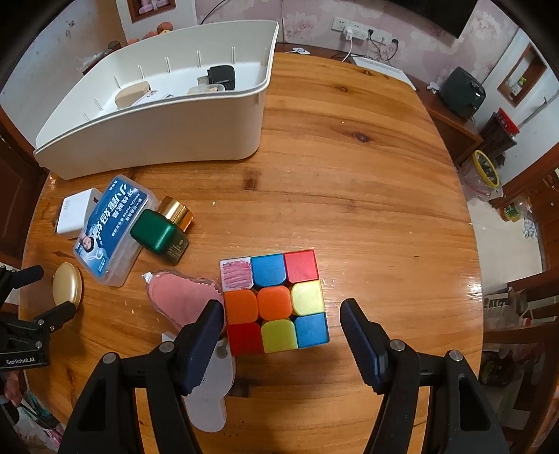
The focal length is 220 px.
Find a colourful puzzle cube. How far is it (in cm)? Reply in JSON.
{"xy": [274, 302], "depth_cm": 10.8}
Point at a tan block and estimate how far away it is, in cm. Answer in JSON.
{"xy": [132, 94], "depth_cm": 19.3}
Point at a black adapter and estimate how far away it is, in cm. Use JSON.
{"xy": [221, 77], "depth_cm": 20.1}
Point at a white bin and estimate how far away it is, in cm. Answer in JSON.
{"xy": [157, 126], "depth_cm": 12.8}
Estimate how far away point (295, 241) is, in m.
0.17
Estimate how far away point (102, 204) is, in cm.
13.5
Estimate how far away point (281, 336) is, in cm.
10.3
